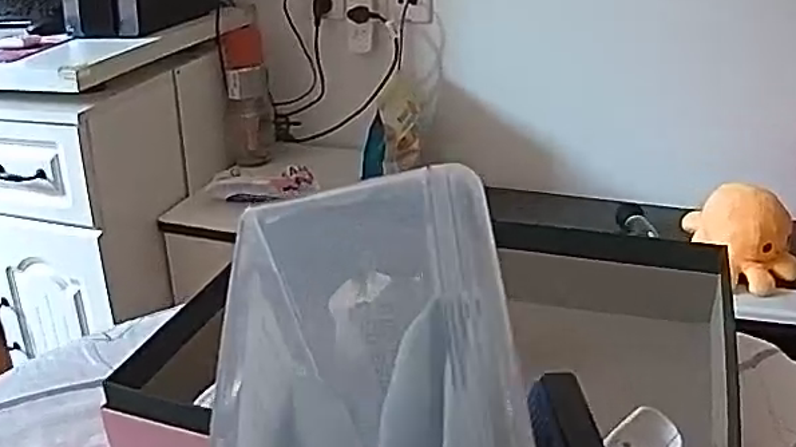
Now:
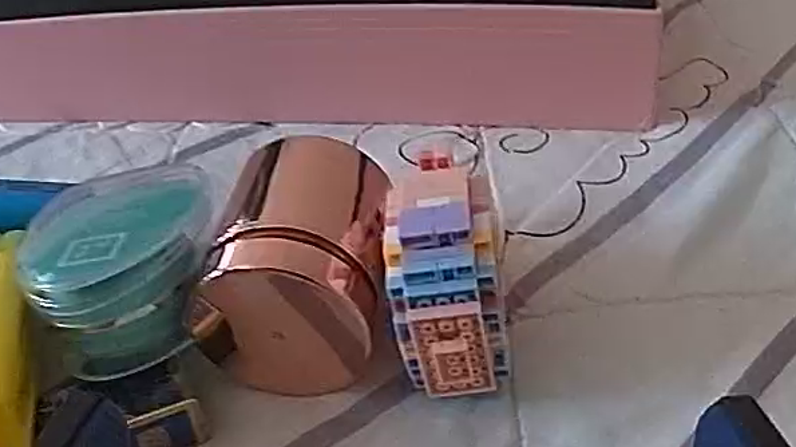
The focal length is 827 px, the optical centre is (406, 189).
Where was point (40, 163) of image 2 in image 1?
out of view
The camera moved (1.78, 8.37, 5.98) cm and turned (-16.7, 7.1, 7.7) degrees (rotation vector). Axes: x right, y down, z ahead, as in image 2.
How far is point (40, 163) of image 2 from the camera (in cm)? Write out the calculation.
Same point in image 1: out of view, so can't triangulate
Depth ≈ 28.6 cm
